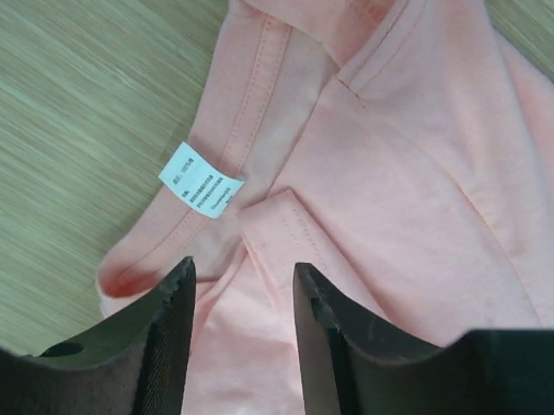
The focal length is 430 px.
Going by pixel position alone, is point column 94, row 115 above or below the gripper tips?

above

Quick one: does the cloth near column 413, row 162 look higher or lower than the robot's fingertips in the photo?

higher

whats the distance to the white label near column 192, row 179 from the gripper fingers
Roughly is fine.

7 cm

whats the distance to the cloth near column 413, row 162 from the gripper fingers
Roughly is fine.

10 cm

